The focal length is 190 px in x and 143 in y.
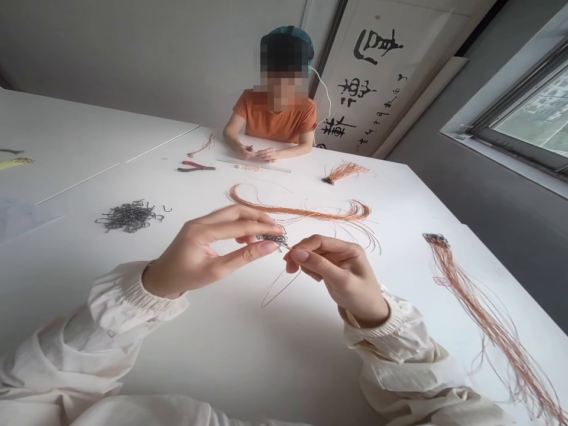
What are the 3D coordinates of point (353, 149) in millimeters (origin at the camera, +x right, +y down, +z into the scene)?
(669, -822, 1863)

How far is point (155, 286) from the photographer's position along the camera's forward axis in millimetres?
159

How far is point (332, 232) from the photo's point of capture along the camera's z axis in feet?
1.727

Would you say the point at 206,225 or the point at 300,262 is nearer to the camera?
the point at 206,225

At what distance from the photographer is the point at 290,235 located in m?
0.477

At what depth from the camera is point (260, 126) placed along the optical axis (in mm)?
915

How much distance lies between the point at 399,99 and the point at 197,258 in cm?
193.9

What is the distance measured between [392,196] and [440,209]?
0.660ft

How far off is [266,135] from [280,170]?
0.376 meters

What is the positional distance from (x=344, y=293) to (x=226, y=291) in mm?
224

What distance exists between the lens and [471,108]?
1.100 metres

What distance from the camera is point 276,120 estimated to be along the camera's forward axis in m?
0.879

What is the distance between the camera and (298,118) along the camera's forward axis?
2.818 feet

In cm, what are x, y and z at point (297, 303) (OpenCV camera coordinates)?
(2.2, 21.3, 33.4)

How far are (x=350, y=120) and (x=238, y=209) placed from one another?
191.1 cm

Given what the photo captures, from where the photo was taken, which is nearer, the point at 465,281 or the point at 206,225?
the point at 206,225

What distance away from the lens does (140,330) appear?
0.191 metres

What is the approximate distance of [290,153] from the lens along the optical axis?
2.789 feet

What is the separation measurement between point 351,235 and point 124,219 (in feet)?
1.896

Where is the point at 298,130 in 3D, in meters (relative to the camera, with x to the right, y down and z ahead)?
(0.067, -0.530, 0.907)
